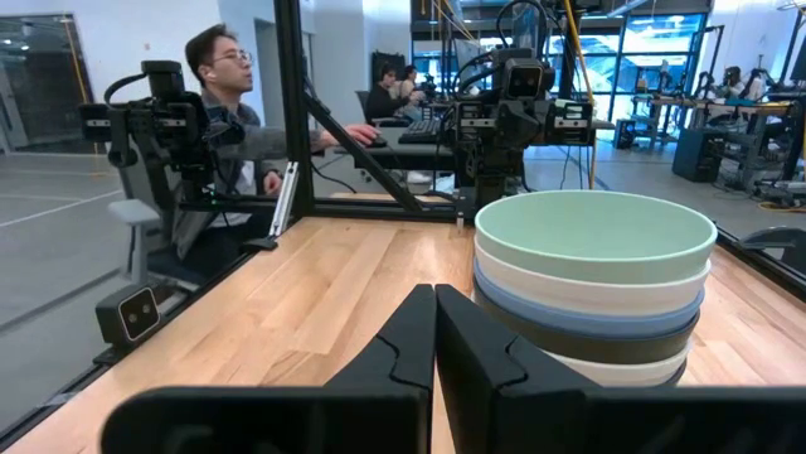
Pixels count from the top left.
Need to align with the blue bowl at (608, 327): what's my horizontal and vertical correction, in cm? I'd say 10.4 cm right and 7.2 cm down.
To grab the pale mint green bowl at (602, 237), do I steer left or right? Right, judging by the image.
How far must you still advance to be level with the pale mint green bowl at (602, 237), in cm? 20.6 cm forward.
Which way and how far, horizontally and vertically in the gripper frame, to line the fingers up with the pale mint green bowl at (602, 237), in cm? It's 15.0 cm right and 6.3 cm down in the gripper's frame.
